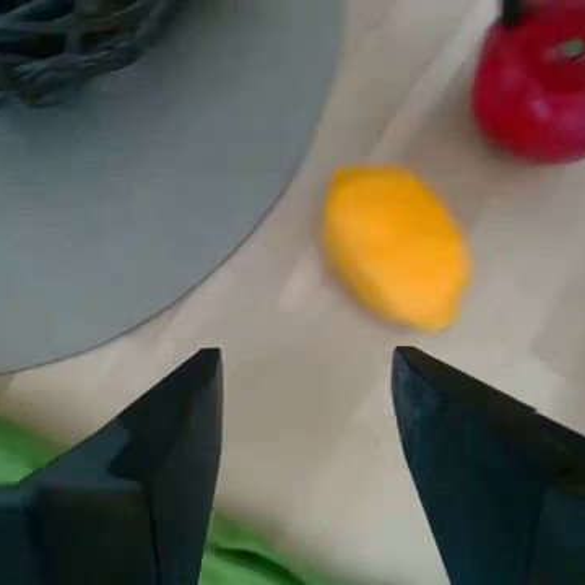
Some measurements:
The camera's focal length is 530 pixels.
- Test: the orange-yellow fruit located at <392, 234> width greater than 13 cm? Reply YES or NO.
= NO
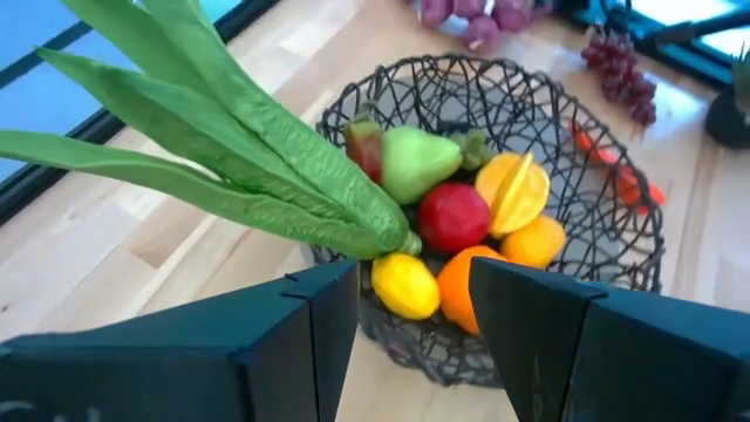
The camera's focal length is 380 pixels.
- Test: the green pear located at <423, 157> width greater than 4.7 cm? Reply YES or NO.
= YES
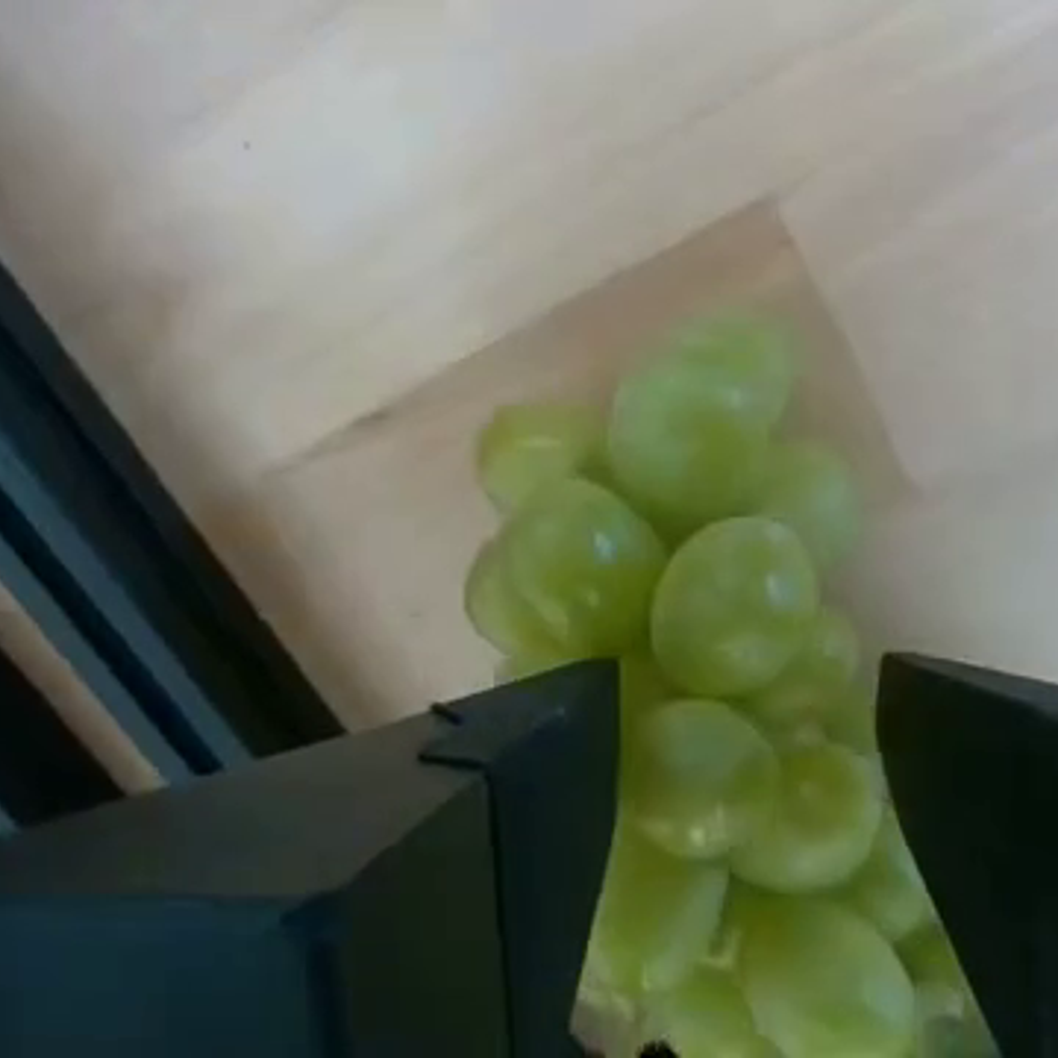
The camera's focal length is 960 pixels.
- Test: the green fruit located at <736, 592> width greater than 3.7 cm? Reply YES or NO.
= NO
